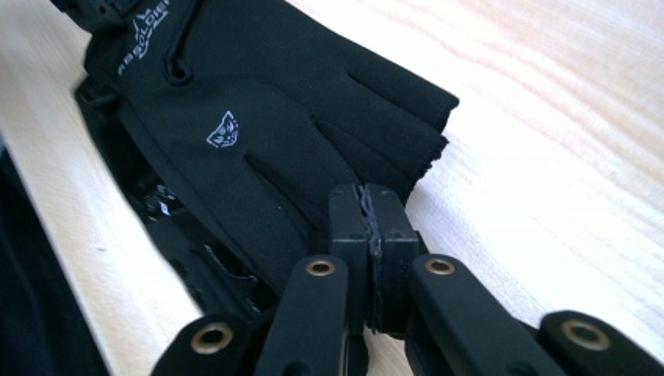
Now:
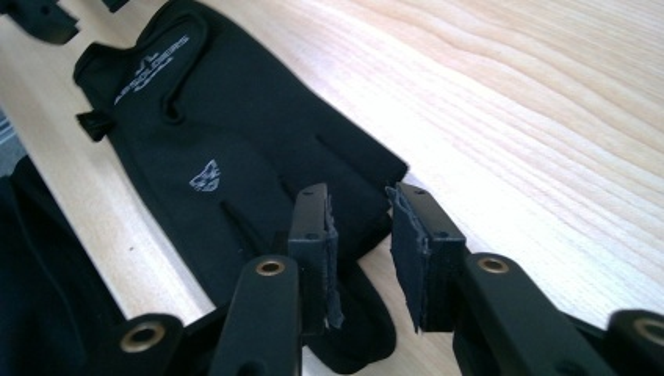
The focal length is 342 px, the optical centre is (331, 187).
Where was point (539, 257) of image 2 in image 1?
[526, 292]
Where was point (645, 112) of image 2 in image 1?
[654, 141]
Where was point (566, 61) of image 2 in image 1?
[574, 80]
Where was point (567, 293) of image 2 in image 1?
hidden
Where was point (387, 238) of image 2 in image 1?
hidden
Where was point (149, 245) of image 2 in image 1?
[120, 247]
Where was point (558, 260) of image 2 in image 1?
[546, 297]
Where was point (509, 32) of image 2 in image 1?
[517, 43]
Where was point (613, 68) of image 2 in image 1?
[623, 90]
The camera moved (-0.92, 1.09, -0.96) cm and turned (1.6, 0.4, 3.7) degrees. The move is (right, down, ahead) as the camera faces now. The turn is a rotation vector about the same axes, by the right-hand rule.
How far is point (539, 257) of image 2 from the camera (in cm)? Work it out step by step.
Same point in image 1: (526, 292)
Lens distortion: small
Corrected for the turn = (526, 292) rotated by (-1.6, -0.4, -3.7) degrees = (531, 289)
Disparity in y = 289 − 257 = 32 px
Pixels from centre = 289 − 187 = 102 px
Depth = (focal length × move down − pixels from centre × move ahead) ÷ disparity = (342 × 1.09 − 102 × (-0.96)) ÷ 32 = (372.78 − (-97.92)) ÷ 32 = 470.7 ÷ 32 = 14.7 cm
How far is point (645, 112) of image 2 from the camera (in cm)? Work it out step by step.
Same point in image 1: (654, 141)
Lens distortion: small
Corrected for the turn = (654, 141) rotated by (-1.6, -0.4, -3.7) degrees = (645, 131)
Disparity in y = 131 − 112 = 19 px
Pixels from centre = 131 − 187 = -56 px
Depth = (focal length × move down − pixels from centre × move ahead) ÷ disparity = (342 × 1.09 − (-56) × (-0.96)) ÷ 19 = (372.78 − 53.76) ÷ 19 = 319.02 ÷ 19 = 16.8 cm
